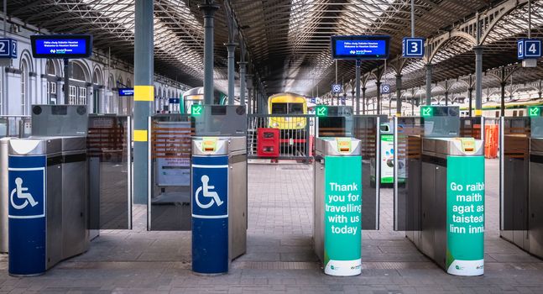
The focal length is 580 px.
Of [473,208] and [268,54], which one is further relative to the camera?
[268,54]

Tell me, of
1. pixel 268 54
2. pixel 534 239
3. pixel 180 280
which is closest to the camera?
pixel 180 280

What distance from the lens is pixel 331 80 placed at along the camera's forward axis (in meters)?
72.4

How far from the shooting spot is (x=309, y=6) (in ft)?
102

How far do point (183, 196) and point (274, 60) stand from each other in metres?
45.0

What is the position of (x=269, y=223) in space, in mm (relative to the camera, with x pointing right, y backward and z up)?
(-25, -8844, -1149)

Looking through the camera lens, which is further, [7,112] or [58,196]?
[7,112]

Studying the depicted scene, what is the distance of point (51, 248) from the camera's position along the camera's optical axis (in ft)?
19.9

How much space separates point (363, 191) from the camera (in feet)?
42.4

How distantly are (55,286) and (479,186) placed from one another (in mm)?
4235

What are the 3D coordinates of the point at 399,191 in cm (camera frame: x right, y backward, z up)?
(266, -1210, -93)

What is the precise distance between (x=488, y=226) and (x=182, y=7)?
2294 cm

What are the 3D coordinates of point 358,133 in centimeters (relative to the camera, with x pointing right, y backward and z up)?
(118, -789, 19)

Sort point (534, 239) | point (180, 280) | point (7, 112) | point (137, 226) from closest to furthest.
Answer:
point (180, 280) < point (534, 239) < point (137, 226) < point (7, 112)

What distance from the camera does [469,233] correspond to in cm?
587

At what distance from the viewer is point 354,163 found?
5863mm

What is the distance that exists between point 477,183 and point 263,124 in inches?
518

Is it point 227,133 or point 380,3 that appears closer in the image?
point 227,133

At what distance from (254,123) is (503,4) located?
12.0 meters

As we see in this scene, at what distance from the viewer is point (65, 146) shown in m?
6.38

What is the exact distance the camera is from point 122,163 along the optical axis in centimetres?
1703

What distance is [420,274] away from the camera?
19.5 feet

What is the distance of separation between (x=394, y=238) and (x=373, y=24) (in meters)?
27.8
